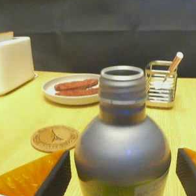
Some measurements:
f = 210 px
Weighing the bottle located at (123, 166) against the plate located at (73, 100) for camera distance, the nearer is the bottle.
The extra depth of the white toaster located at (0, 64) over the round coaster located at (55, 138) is 204 mm.
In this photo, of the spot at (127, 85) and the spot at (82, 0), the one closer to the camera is the spot at (127, 85).
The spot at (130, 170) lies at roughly 106 mm from the camera.
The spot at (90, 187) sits 120 mm from the camera.
